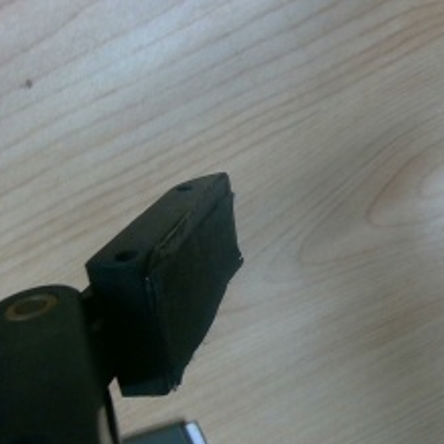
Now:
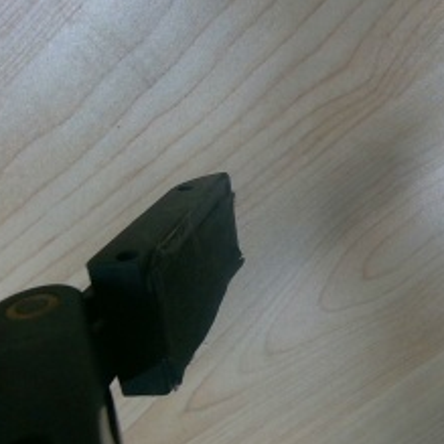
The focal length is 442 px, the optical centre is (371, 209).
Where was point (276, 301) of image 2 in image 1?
[322, 204]
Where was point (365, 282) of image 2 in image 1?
[417, 202]
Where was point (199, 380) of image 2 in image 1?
hidden
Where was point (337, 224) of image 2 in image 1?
[403, 132]
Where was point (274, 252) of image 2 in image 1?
[333, 150]
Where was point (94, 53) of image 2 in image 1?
out of view
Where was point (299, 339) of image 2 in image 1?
[335, 253]
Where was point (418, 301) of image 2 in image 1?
out of view
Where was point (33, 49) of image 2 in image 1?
out of view
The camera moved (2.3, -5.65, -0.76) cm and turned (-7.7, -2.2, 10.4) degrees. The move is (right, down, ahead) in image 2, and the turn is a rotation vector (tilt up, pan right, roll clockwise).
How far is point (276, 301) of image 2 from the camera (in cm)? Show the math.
Same point in image 1: (322, 204)
Lens distortion: small
Corrected for the turn = (322, 204) rotated by (7.7, 2.2, -10.4) degrees = (333, 152)
Shift in y = 152 − 301 = -149 px
Pixels from centre = 152 − 209 = -57 px
Depth = (focal length × move down − pixels from centre × move ahead) / shift = (442 × (-5.65) − (-57) × (-0.76)) / (-149) = (-2497.3 − 43.32) / (-149) = -2540.62 / (-149) = 17.1 cm
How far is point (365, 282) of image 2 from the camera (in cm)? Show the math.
Same point in image 1: (417, 202)
Lens distortion: small
Corrected for the turn = (417, 202) rotated by (7.7, 2.2, -10.4) degrees = (427, 132)
Shift in y = 132 − 282 = -150 px
Pixels from centre = 132 − 209 = -77 px
Depth = (focal length × move down − pixels from centre × move ahead) / shift = (442 × (-5.65) − (-77) × (-0.76)) / (-150) = (-2497.3 − 58.52) / (-150) = -2555.82 / (-150) = 17.0 cm
